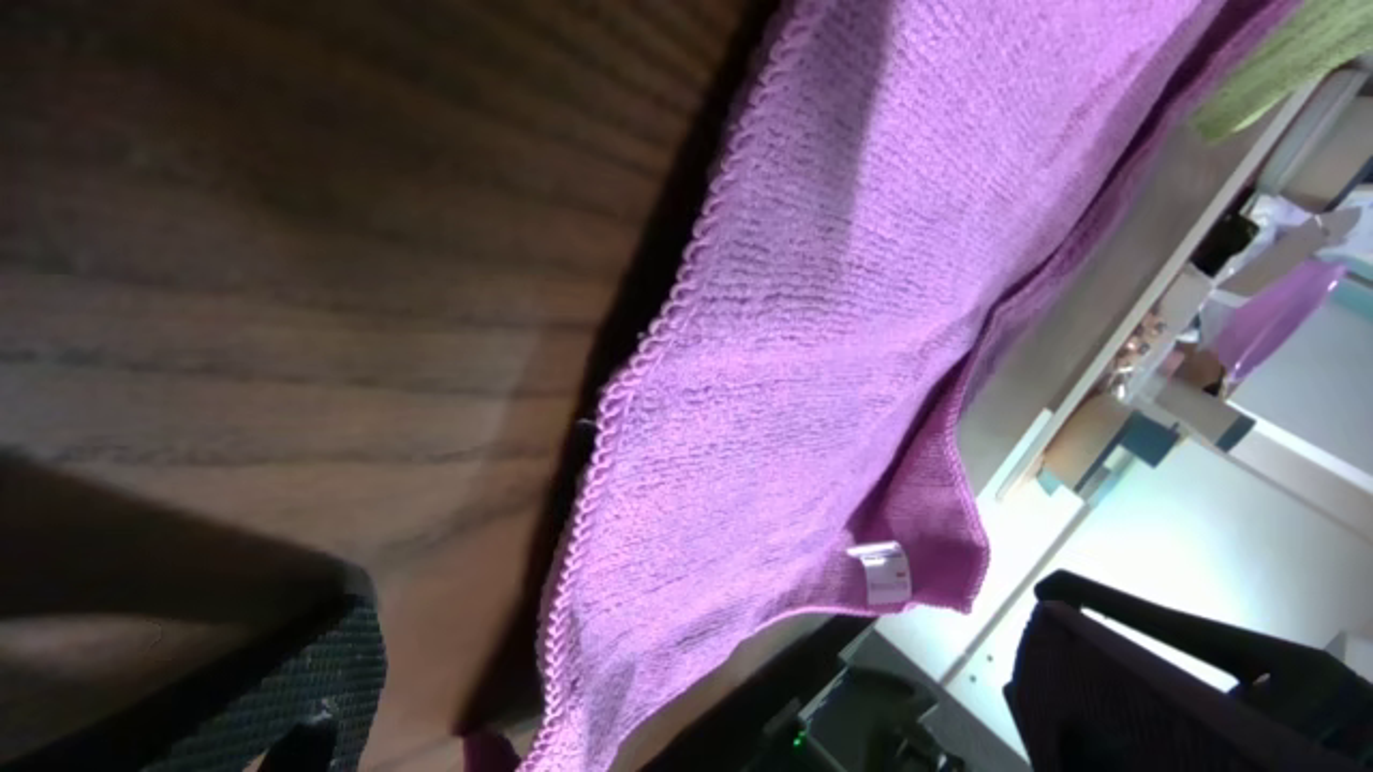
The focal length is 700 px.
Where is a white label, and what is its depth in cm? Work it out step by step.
Position in the image: (884, 556)
Edges: (877, 543), (883, 603)
Apparent span = √((883 − 877)² + (603 − 543)²) = 60 px
True span ≈ 2.5 cm
Depth = focal length × true span / apparent span = 700 × 2.5 / 60 = 29.2 cm
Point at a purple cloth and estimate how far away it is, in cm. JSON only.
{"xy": [951, 121], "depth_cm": 14.2}
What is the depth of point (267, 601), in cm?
8.6
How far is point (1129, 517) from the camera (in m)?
3.146
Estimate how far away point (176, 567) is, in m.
0.073
